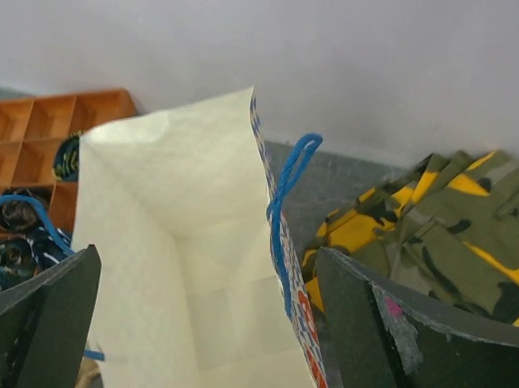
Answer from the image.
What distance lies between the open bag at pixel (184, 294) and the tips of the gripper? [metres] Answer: 0.382 m
